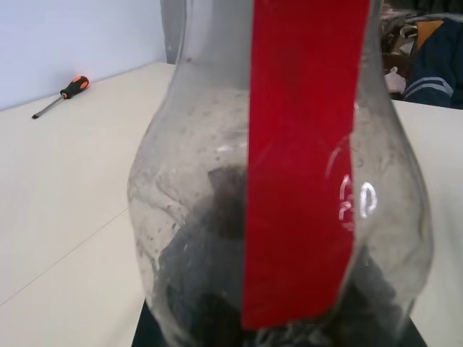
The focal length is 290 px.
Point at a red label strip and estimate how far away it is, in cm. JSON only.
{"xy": [304, 160], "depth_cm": 6.5}
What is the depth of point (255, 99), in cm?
6.5
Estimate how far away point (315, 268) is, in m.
0.061
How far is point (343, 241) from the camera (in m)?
0.063
